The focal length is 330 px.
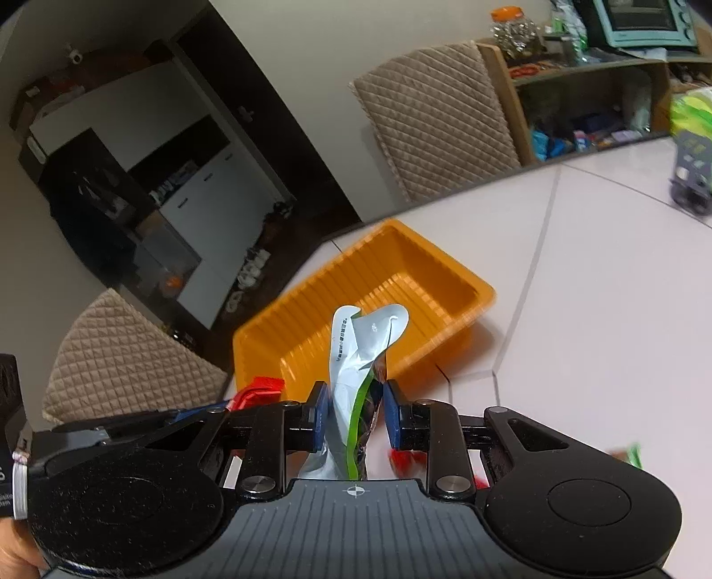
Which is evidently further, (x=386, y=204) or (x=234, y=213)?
(x=234, y=213)

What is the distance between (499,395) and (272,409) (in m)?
0.245

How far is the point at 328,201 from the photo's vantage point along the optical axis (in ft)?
8.972

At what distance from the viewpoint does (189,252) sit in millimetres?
2124

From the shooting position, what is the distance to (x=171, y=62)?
6.717 feet

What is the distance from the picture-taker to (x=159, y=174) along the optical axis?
202.0 cm

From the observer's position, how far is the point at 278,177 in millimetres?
3072

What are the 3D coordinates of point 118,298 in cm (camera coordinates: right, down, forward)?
(-69.5, -3.1, 79.9)

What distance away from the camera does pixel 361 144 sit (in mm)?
1273

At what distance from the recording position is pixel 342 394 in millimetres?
132

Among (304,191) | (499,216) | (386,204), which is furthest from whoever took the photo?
(304,191)

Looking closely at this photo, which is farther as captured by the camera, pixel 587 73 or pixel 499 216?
pixel 587 73

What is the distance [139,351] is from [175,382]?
15.0cm

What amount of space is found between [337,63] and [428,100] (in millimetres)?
417

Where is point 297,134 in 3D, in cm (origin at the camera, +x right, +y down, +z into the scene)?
(-51.7, -156.1, 267.8)

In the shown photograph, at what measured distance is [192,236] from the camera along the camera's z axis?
216.2cm

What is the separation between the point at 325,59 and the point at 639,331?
128.7 cm

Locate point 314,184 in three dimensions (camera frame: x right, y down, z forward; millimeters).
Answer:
(-395, -1208, 3070)

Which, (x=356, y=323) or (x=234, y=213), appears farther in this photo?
(x=234, y=213)

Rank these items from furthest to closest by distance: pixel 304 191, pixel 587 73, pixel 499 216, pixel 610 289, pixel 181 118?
pixel 304 191 → pixel 181 118 → pixel 587 73 → pixel 499 216 → pixel 610 289

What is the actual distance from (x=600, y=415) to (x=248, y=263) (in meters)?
2.585

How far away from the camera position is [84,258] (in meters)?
1.616

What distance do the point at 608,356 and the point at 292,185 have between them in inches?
129.25
